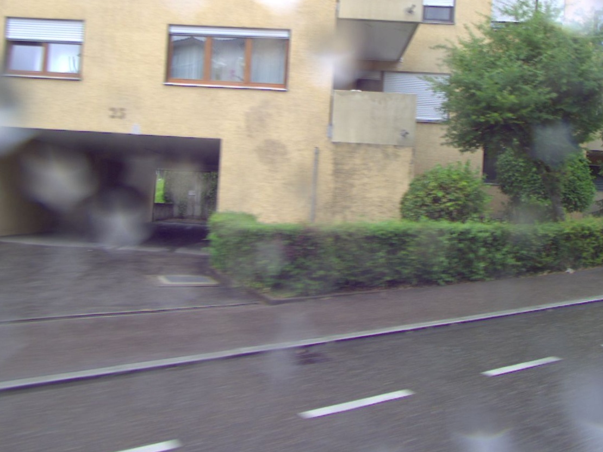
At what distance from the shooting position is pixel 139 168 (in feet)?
83.3

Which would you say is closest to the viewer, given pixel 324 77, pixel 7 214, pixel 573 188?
pixel 324 77

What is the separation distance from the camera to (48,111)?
41.3 ft

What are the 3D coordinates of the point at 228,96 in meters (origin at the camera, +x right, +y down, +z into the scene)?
(-1.73, -2.94, 12.44)

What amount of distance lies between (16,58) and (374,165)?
1038cm

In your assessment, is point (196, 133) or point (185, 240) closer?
point (196, 133)

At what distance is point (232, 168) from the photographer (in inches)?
493

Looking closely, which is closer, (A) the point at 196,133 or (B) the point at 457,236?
(B) the point at 457,236

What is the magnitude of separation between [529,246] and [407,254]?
329 centimetres

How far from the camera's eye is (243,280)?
866 cm

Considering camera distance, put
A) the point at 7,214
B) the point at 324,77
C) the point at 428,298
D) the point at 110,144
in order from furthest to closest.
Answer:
the point at 110,144
the point at 7,214
the point at 324,77
the point at 428,298

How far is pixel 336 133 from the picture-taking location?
1245 cm

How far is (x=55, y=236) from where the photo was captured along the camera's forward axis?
1461 cm

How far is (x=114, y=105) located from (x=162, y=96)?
117cm

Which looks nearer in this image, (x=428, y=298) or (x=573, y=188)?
(x=428, y=298)

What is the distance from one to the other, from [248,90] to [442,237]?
19.4ft

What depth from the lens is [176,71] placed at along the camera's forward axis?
42.4 ft

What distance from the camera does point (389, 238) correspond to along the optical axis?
28.5 ft

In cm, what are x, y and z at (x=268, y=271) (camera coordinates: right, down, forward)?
(-50, 64, 798)

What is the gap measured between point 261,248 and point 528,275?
565cm

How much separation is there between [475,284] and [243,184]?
225 inches

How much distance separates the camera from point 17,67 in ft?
41.3

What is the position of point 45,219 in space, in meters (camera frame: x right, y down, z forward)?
(-8.17, -0.19, 16.89)
